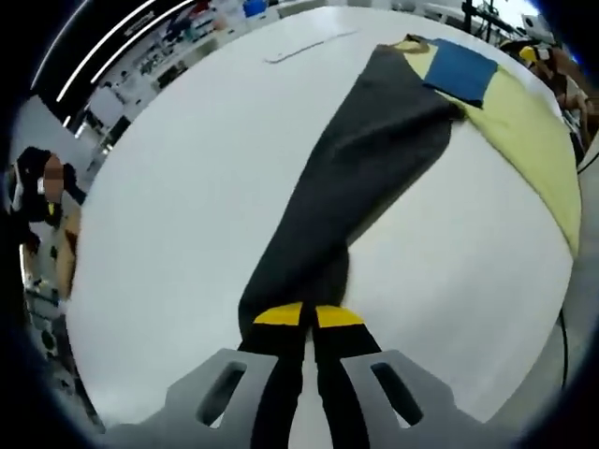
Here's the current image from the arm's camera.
The spot at (230,239) has a depth from the camera of 0.180 metres.
The spot at (383,197) is at a depth of 0.149 metres.
In this image, the depth of the spot at (350,195) is roughly 0.155 metres.
The camera is separated from the spot at (301,194) by 0.169 metres.
When the spot at (332,259) and the spot at (213,110) are compared by distance to the camera, the closer is the spot at (332,259).
The picture puts the spot at (202,130) at a depth of 0.262 metres.
The spot at (213,110) and the spot at (350,195) are 0.285 metres apart.
